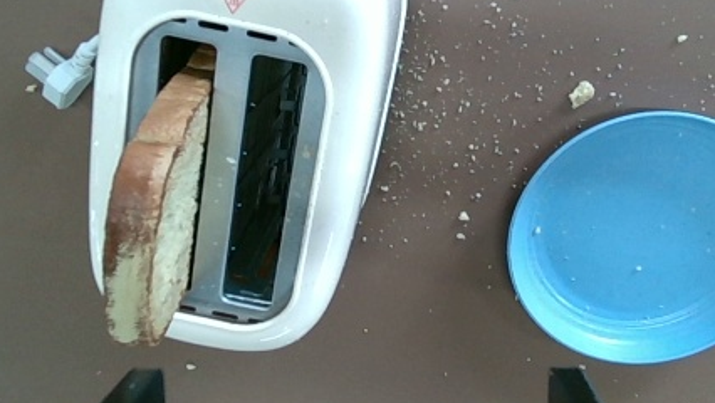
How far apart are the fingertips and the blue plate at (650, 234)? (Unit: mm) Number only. 363
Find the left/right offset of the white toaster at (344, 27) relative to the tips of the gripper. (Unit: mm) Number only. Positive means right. -13
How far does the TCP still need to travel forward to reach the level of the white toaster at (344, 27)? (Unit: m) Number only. 0.121
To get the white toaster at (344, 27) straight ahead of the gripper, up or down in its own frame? up
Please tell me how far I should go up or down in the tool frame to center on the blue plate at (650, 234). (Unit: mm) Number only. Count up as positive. -36
